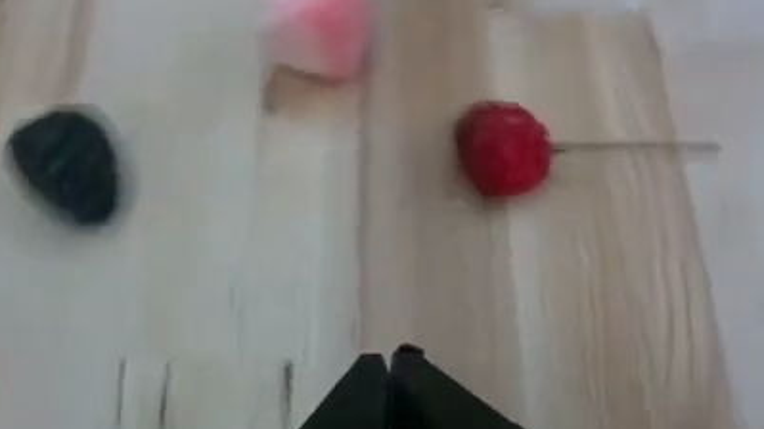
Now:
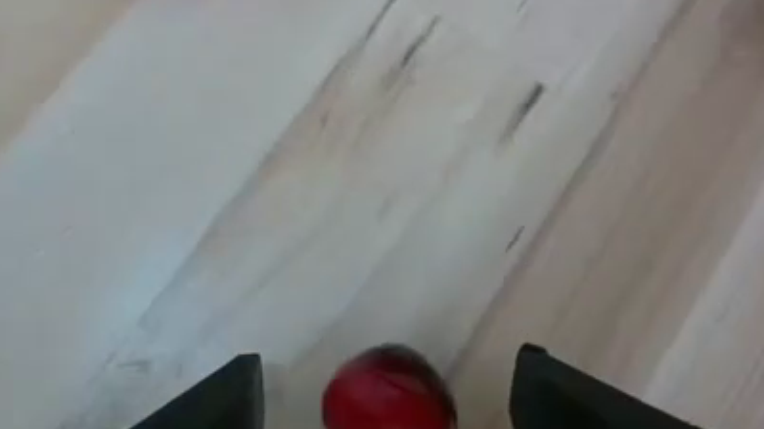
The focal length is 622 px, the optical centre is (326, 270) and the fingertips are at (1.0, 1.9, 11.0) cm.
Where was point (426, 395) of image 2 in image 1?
out of view
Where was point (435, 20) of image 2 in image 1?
[168, 365]
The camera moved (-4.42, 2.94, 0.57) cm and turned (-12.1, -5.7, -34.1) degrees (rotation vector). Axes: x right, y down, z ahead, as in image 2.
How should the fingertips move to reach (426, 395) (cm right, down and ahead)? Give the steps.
In image 1: out of view, so can't triangulate
Depth ≈ 11.5 cm
Right of the camera = (x - centre x) * depth / focal length = (426 - 326) * 11.5 / 622 = 1.8 cm
Down from the camera = (y - centre y) * depth / focal length = (395 - 270) * 11.5 / 622 = 2.3 cm
Offset = (right, down, depth) - fingertips = (1.8, 2.3, 11.5) - (1.0, 1.9, 11.0) = (0.8, 0.4, 0.5) cm
Between the fingers? yes
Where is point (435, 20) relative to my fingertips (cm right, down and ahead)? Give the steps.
In image 1: (168, 365)
Lens distortion: small
Without the rotation = (168, 365) rotated by (12.1, 5.7, 34.1) degrees = (241, 154)
Parallax in x = 241 - 435 = -194 px
Pixels from centre = 241 - 326 = -85 px
Depth = (focal length * move right - pixels from centre * move ahead) / parallax = (622 * (-4.42) - (-85) * 0.57) / (-194) = (-2749.24 - (-48.45)) / (-194) = -2700.79 / (-194) = 13.9 cm
Right of the camera = (x - centre x) * depth / focal length = (435 - 326) * 13.9 / 622 = 2.4 cm
Down from the camera = (y - centre y) * depth / focal length = (20 - 270) * 13.9 / 622 = -5.6 cm
Offset = (right, down, depth) - fingertips = (2.4, -5.6, 13.9) - (1.0, 1.9, 11.0) = (1.4, -7.5, 2.9) cm
Between the fingers? no
